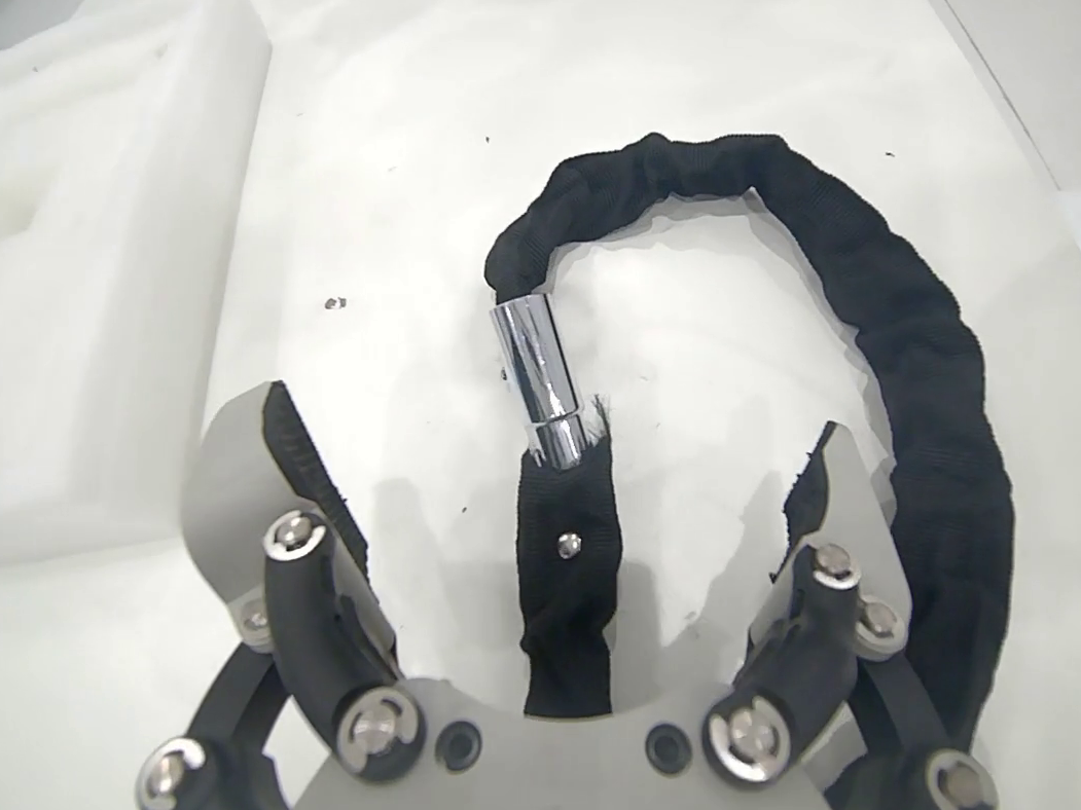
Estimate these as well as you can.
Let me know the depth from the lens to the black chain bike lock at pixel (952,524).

approx. 12.0 centimeters

